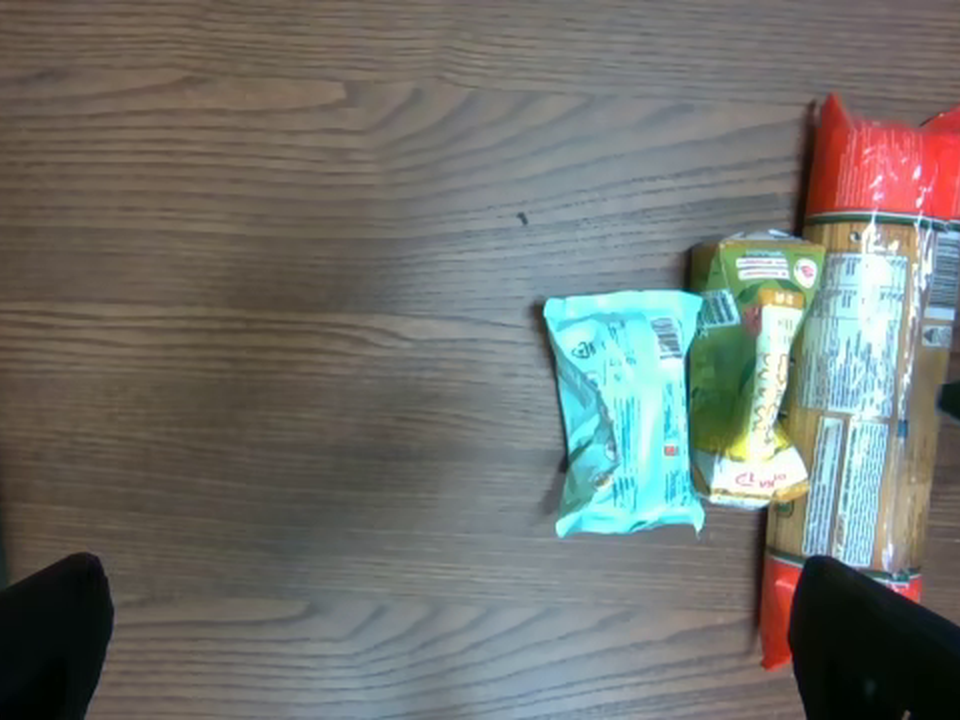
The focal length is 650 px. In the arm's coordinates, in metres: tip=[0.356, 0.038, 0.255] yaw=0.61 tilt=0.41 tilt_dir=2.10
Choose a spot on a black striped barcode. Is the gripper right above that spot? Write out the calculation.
Black striped barcode: at (947, 269)
Spot straight below the gripper: (422, 399)
Error right in the image ≈ 0.264 m
Error up in the image ≈ 0.073 m
Image right, in the arm's axes = (cos(yaw), sin(yaw)) = (cos(0.61), sin(0.61)) = (0.820, 0.573)
Image up, in the arm's axes = (-sin(yaw), cos(yaw)) = (-0.573, 0.820)
Move = error right × image right + error up × image up = 0.264 × (0.820, 0.573) + 0.073 × (-0.573, 0.820) = (0.175, 0.211) m
New position = tip + move = (0.356, 0.038) + (0.175, 0.211) = (0.531, 0.249) m
Distance to move = √(0.175² + 0.211²) = 0.274 m
Lined up (within 0.02 m)? 0.274 ≥ 0.02, so no
